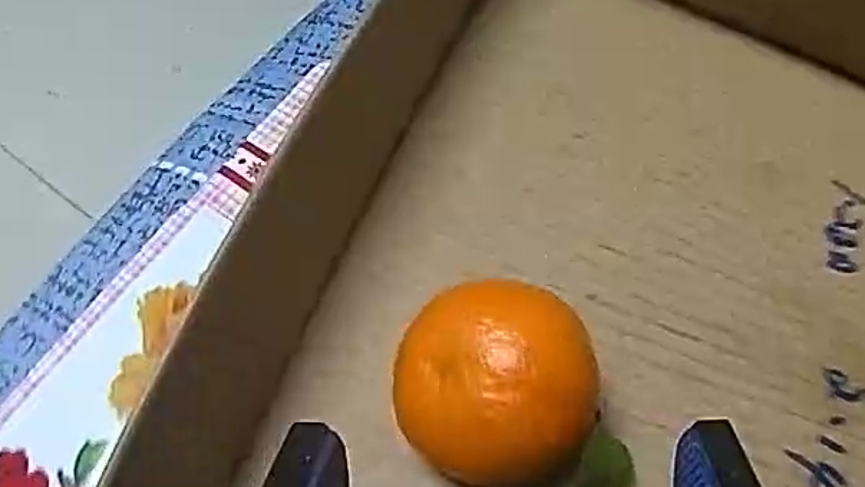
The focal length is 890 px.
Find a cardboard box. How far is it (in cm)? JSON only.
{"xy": [825, 50], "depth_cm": 20.7}
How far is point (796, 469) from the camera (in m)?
0.164
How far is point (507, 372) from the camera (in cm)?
13.6
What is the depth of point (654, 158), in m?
0.194
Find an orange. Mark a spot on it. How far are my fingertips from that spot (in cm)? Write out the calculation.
Where the fingertips would meet: pixel (507, 447), depth ≈ 13.1 cm
Orange: pixel (497, 382), depth ≈ 13.5 cm
Forward = object depth - fingertip depth = 13.5 - 13.1 = 0.4 cm
Right of the fingertips ≈ -0.2 cm
Down from the fingertips ≈ -0.9 cm
Distance = sqrt(forward^2 + right^2 + down^2) = sqrt(0.4^2 + (-0.2)^2 + (-0.9)^2) = 1.0 cm
